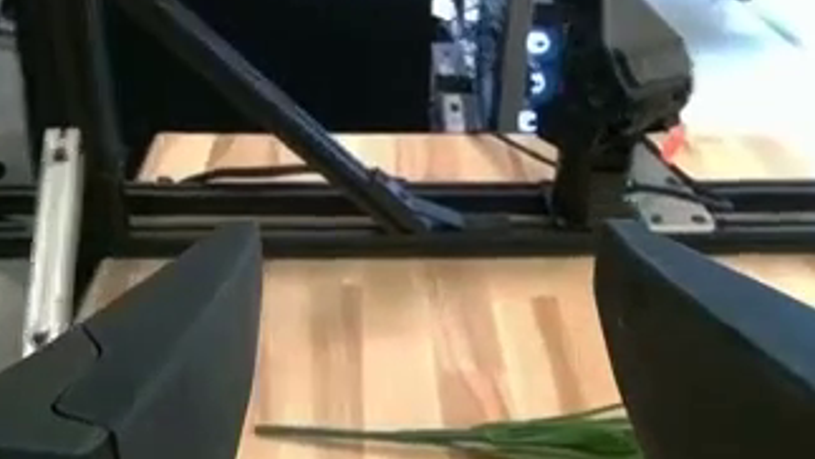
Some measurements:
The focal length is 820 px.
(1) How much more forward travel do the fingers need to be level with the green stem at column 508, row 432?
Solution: 10 in
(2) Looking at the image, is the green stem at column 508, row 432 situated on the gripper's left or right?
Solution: right
